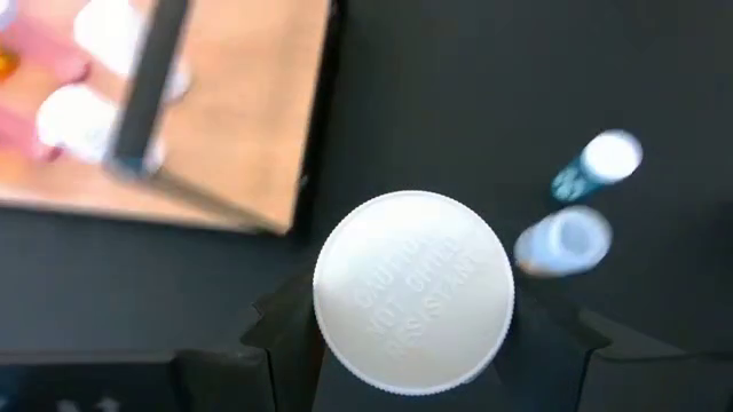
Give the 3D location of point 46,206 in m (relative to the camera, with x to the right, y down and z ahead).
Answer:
(-0.261, -0.002, 0.296)

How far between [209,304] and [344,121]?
17.6cm

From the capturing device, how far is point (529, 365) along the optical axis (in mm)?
77

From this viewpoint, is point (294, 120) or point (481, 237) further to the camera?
point (294, 120)

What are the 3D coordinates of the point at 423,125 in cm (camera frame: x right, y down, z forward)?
(4.3, -6.7, 29.6)

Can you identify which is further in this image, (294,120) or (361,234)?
(294,120)

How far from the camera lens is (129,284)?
0.285 m

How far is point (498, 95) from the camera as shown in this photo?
0.968 ft

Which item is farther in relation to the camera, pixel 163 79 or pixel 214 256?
pixel 214 256

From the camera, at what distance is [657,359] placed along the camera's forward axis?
4.8 centimetres

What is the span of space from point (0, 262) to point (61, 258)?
0.160 feet

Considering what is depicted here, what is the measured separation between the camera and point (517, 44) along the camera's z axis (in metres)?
0.303

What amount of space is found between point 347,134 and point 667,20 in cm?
27.4

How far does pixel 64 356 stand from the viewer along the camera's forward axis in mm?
35

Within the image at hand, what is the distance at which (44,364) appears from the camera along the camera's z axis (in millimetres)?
35

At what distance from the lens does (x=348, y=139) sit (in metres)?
0.298

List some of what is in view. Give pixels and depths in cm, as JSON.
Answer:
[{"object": "white cap", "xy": [412, 300], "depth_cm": 8.2}]

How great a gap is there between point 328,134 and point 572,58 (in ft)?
0.674
